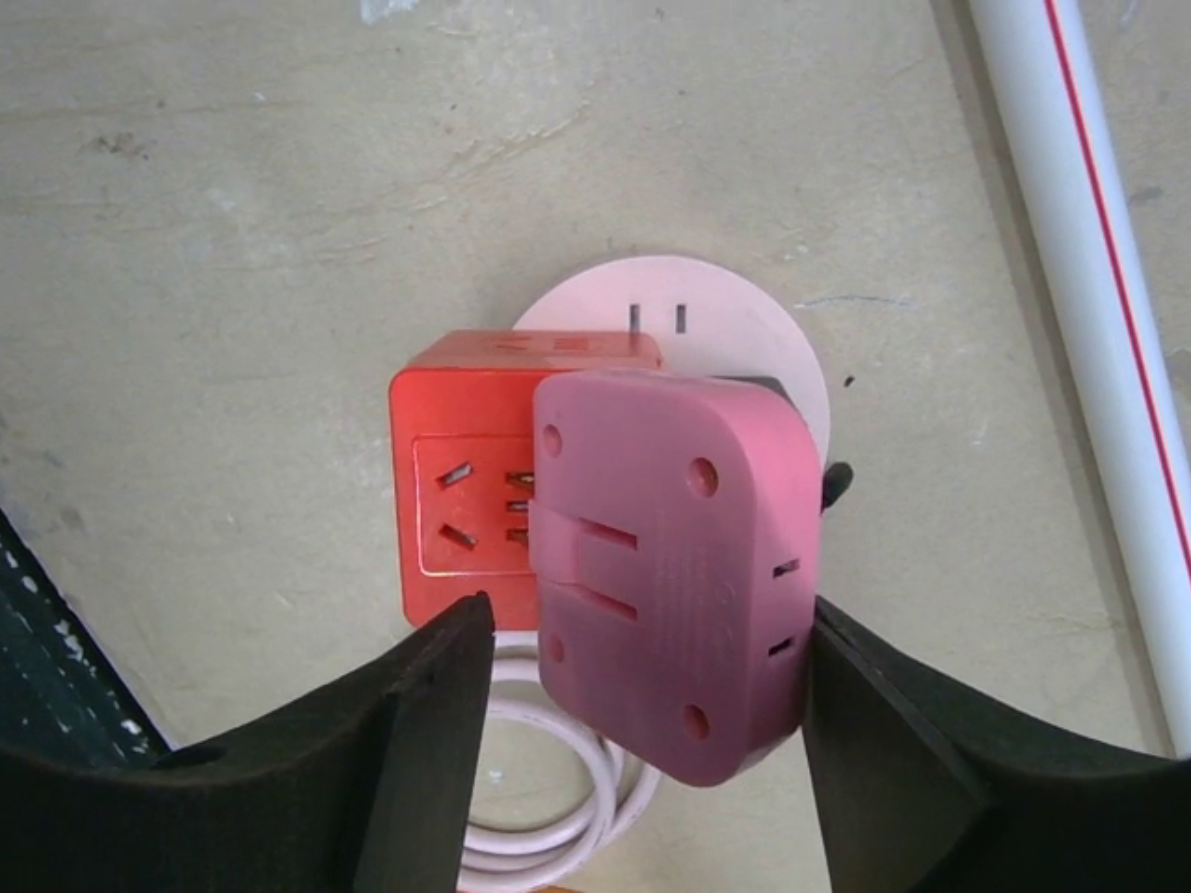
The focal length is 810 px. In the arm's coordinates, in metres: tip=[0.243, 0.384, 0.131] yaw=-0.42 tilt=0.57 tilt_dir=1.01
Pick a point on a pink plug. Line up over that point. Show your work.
Pink plug: pixel (674, 512)
Where the gripper would land: (643, 600)
Gap right in the image ≈ 0.002 m
Gap up in the image ≈ 0.024 m
Image right, in the arm's axes = (cos(yaw), sin(yaw)) = (cos(-0.42), sin(-0.42)) = (0.913, -0.408)
Image up, in the arm's axes = (-sin(yaw), cos(yaw)) = (0.408, 0.913)
Move = gap right × image right + gap up × image up = 0.002 × (0.913, -0.408) + 0.024 × (0.408, 0.913) = (0.012, 0.021) m
New position = tip + move = (0.243, 0.384) + (0.012, 0.021) = (0.255, 0.405) m
Length of the move = √(0.012² + 0.021²) = 0.024 m
Lined up already (within 0.02 m)? 0.024 ≥ 0.02, so no
